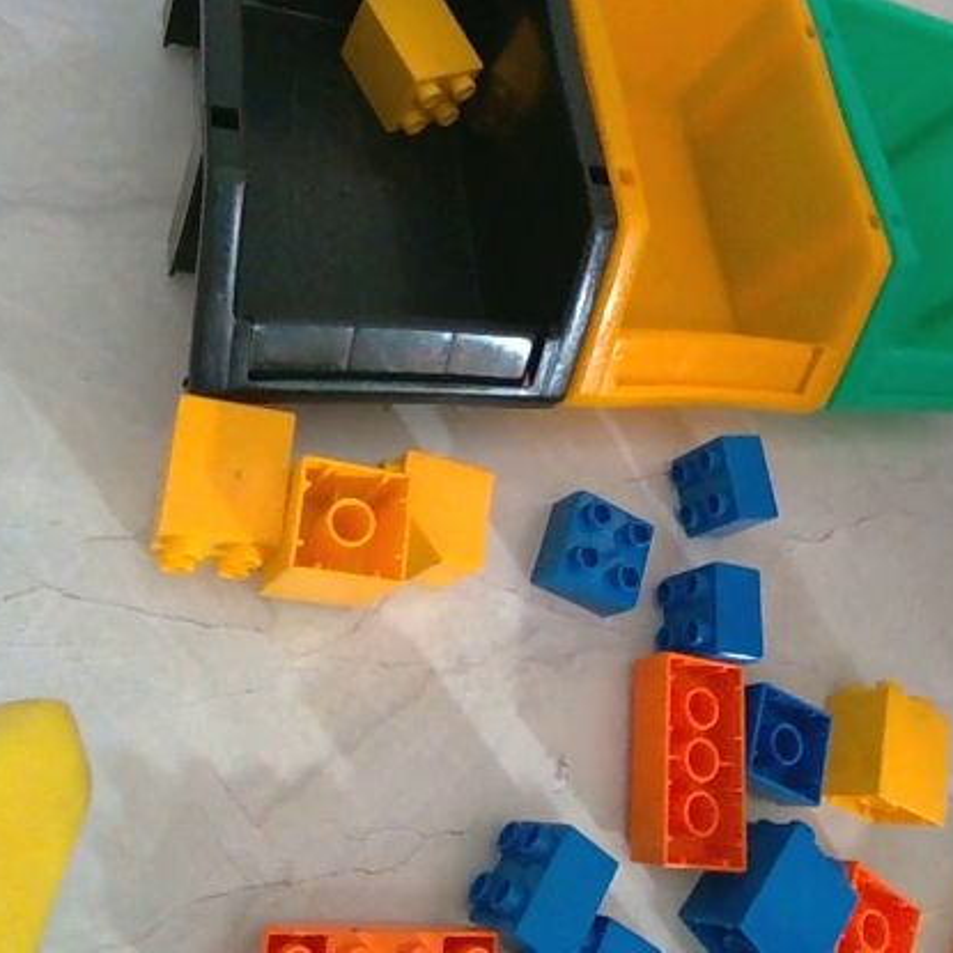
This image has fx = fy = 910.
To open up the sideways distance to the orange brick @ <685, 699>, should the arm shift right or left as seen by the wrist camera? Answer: Left
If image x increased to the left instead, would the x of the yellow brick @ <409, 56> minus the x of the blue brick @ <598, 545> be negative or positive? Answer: Positive
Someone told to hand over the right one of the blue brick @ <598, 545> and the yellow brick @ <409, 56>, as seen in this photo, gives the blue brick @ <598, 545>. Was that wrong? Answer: No
